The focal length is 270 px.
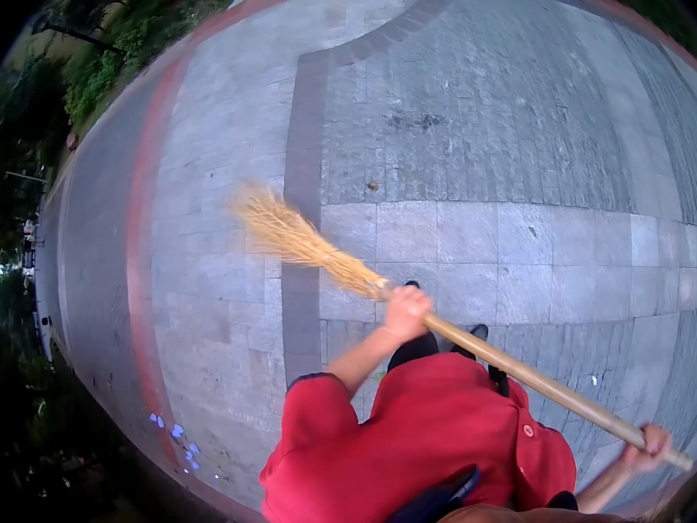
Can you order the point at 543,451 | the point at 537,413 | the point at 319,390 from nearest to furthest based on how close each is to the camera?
the point at 543,451 → the point at 319,390 → the point at 537,413

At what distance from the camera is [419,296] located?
50.0cm

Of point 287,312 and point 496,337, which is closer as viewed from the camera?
point 496,337

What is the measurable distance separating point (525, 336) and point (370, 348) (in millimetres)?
1046

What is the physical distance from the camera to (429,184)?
4.114 ft

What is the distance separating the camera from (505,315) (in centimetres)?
111.6

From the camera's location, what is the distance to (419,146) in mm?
1276

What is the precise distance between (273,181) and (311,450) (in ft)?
5.094

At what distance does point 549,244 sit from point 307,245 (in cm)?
115.9

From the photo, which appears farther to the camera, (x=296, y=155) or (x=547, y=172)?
(x=296, y=155)

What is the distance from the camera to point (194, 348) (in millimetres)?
1817

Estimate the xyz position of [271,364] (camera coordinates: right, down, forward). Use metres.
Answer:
(-0.504, 0.662, 1.601)

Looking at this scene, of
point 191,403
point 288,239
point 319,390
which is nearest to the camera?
point 319,390

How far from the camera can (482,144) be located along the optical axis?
3.828 ft

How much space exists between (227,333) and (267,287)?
0.511 meters

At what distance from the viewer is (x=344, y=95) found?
140.8 cm

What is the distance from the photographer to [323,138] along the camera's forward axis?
4.770 feet

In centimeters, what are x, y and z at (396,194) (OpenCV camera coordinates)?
(24.1, -33.7, 131.1)

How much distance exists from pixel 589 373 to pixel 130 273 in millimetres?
4073

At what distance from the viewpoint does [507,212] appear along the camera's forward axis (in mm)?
1140

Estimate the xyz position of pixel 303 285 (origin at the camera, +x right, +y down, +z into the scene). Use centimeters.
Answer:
(-24.7, 13.3, 146.8)

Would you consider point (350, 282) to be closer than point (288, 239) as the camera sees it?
Yes

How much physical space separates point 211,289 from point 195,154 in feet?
3.651
